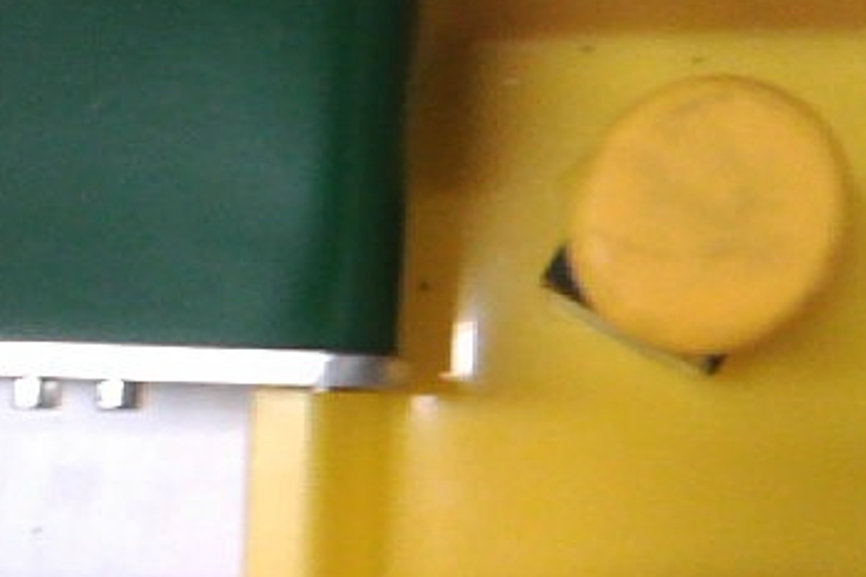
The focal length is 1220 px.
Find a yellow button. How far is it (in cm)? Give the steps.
Pixel: (711, 196)
Edges: (649, 343), (776, 89)
Span in the image = sqrt((776 - 649)^2 + (343 - 89)^2) = 284 px
Actual span ≈ 3.9 cm
Distance = focal length * actual span / span in the image = 1220 * 3.9 / 284 = 16.8 cm
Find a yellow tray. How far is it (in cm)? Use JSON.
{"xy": [859, 560], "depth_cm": 24.0}
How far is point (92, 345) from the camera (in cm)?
18.5
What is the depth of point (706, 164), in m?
0.171
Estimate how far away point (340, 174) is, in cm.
18.0
